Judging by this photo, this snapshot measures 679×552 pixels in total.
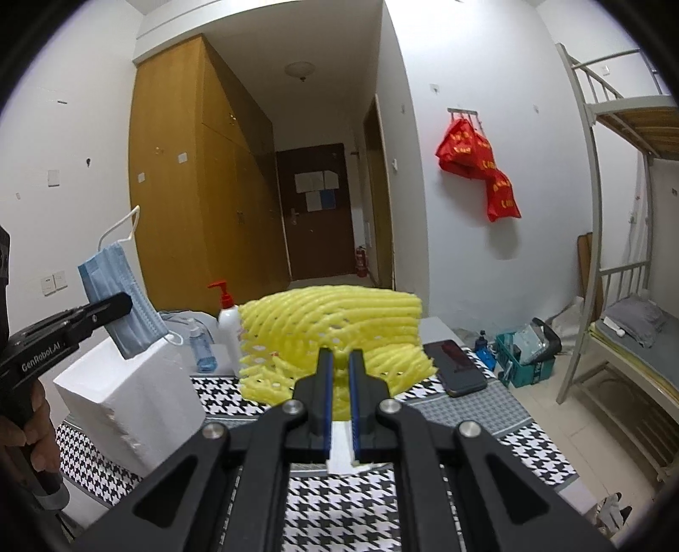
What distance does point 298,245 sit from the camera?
393.1 centimetres

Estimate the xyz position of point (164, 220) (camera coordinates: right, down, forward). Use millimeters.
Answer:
(-1107, -432, 1331)

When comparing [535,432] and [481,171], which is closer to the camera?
[535,432]

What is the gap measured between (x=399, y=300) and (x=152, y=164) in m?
1.836

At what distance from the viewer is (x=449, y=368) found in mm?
426

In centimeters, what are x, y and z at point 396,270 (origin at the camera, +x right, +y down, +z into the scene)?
(47.6, -15.5, 216.4)

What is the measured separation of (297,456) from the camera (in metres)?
0.066

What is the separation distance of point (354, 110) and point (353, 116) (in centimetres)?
12.9

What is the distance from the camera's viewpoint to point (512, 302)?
1449 mm

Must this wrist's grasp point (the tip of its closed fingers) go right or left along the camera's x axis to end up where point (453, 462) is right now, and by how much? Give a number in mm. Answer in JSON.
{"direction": "right", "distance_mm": 33}

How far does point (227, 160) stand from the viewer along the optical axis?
5.663 ft

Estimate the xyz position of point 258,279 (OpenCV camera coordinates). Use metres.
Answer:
(-0.786, -0.090, 2.415)

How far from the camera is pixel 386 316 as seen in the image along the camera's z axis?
0.442 feet

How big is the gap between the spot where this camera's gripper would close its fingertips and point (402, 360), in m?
0.031

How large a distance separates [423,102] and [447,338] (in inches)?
50.18

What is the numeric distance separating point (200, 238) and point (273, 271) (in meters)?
1.661

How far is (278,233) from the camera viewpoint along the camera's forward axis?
11.525 feet

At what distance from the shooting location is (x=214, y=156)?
1486 millimetres

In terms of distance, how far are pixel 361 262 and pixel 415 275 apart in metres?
2.237

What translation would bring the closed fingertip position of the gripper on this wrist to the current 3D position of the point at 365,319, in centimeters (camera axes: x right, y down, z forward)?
(1.2, -2.1, 0.2)

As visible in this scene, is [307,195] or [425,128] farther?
[307,195]

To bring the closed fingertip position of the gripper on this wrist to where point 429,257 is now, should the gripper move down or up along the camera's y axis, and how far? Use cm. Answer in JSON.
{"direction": "up", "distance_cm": 20.8}

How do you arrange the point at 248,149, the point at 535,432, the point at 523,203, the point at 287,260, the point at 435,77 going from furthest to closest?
1. the point at 287,260
2. the point at 248,149
3. the point at 523,203
4. the point at 435,77
5. the point at 535,432

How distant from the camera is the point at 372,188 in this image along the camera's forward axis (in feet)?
8.826

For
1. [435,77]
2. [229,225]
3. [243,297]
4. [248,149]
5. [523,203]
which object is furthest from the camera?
[248,149]

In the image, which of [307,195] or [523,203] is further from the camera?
[307,195]

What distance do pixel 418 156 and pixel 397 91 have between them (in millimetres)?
543
